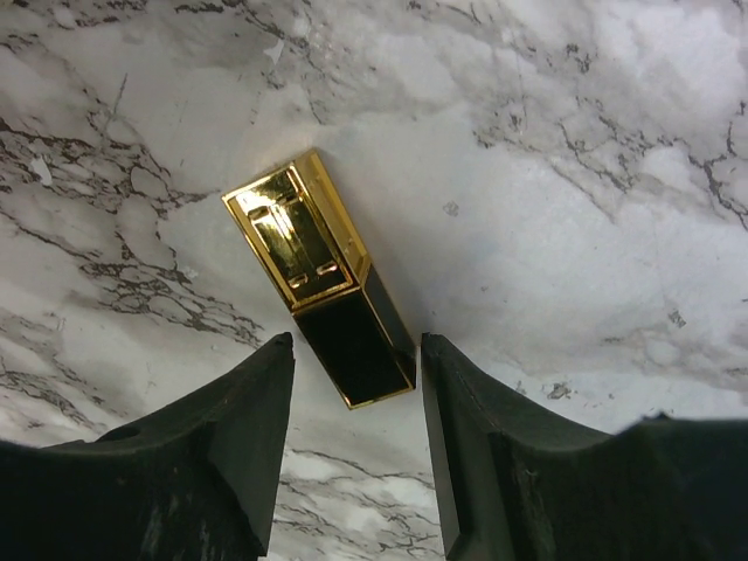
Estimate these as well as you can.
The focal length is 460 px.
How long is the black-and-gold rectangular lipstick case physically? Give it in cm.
8.1
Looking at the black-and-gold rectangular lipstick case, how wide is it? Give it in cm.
2.9
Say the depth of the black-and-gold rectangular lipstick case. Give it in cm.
12.7
